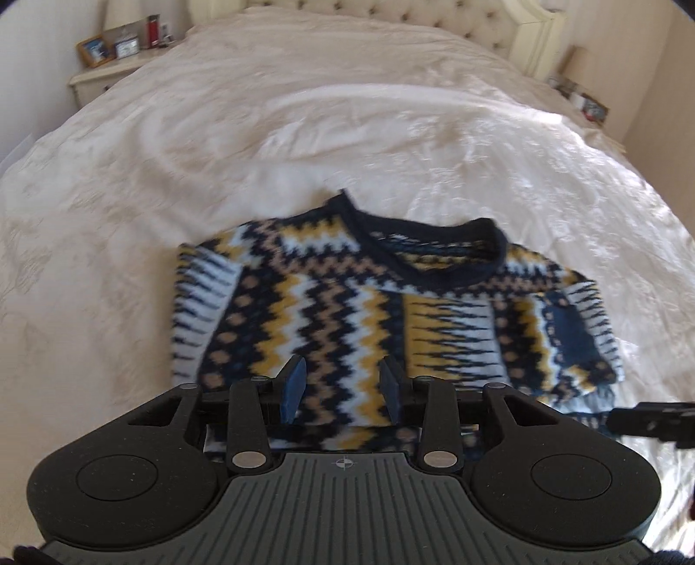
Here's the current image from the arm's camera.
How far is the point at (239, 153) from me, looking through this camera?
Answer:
37.8 cm.
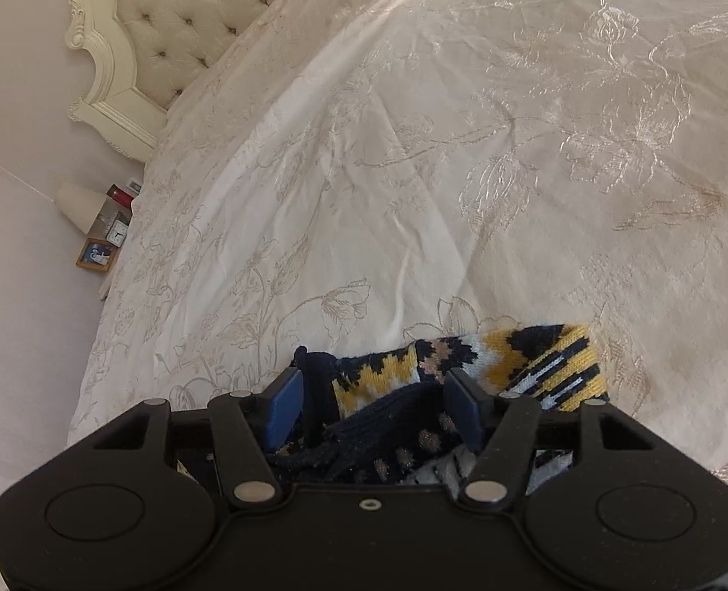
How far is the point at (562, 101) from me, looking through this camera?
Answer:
21.1 cm.
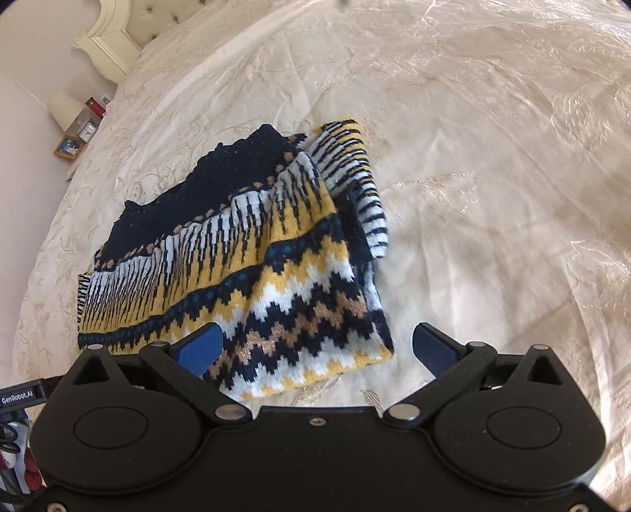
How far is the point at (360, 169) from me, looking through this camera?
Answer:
21.7 cm.
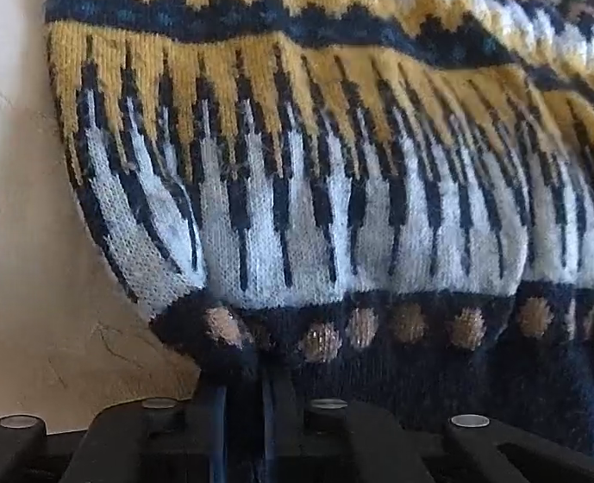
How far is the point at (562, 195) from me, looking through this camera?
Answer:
19.8 cm.
